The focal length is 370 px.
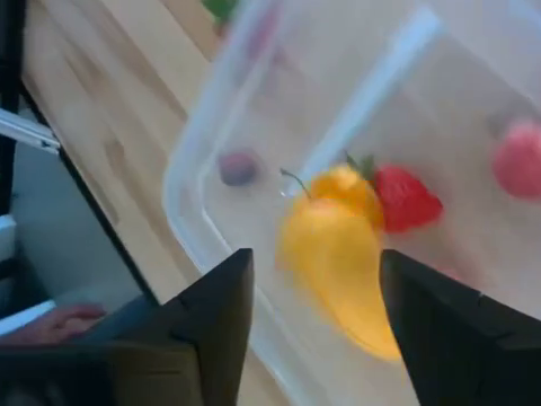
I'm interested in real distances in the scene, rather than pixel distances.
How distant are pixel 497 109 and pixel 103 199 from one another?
0.40 metres

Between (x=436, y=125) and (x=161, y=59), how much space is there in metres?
0.22

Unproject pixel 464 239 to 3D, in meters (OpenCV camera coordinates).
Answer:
(0.094, 0.018, 0.171)

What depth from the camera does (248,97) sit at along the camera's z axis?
241mm

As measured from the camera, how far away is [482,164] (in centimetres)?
15.8

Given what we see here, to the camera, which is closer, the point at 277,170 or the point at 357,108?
the point at 357,108

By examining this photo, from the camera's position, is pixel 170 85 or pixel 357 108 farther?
pixel 170 85

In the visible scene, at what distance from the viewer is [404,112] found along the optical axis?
0.18 m

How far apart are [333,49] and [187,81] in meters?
0.13

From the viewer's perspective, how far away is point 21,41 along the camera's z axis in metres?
0.47

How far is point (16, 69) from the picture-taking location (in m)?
0.48

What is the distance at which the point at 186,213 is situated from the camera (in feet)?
1.06

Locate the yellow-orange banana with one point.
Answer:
[336, 262]

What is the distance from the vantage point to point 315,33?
19.8 cm

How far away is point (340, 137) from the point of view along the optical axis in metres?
0.20

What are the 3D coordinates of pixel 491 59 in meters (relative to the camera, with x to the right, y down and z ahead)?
(0.092, -0.060, 0.146)

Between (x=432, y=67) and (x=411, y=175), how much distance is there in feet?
0.17
